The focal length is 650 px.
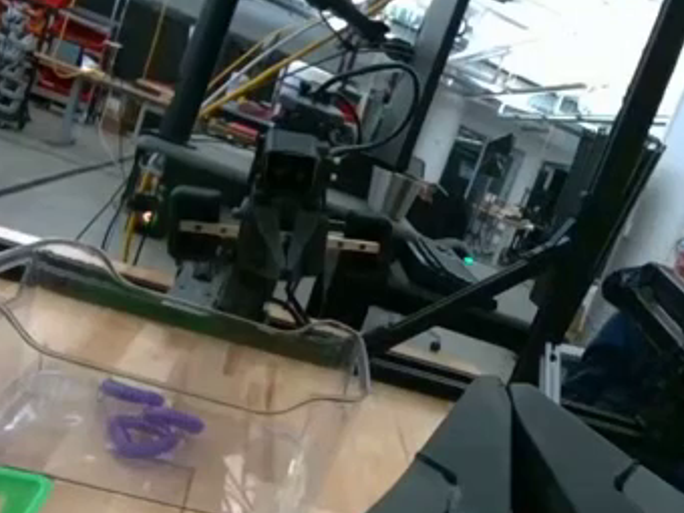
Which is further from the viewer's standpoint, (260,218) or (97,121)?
(97,121)

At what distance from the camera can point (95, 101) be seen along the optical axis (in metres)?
4.523

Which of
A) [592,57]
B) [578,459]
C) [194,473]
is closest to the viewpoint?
[578,459]

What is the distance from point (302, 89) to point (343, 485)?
365 mm

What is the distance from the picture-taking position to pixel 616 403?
0.814 metres

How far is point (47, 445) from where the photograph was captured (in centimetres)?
42.2

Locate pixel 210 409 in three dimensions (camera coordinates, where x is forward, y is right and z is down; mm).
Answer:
(459, -87, 105)

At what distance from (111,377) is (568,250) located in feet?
1.780

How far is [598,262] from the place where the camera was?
774 mm

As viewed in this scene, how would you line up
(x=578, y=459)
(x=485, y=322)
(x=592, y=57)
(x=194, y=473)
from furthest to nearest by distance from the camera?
(x=592, y=57) → (x=485, y=322) → (x=194, y=473) → (x=578, y=459)

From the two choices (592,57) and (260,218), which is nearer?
(260,218)

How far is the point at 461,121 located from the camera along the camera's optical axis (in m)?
4.287

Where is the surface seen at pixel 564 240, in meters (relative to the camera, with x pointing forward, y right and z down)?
(0.776, 0.275, -0.021)

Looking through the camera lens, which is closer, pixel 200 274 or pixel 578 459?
pixel 578 459

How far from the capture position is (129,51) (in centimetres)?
444.3

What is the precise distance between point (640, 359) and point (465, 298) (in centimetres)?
25.9

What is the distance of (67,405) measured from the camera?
435mm

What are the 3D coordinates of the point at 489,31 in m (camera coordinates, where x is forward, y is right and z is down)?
(4.503, 1.035, -1.564)

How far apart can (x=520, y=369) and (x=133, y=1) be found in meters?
4.252

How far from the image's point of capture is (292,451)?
448 mm

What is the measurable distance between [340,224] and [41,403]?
0.280 metres

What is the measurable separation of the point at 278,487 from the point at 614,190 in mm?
528

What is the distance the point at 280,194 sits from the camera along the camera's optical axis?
1.873 ft
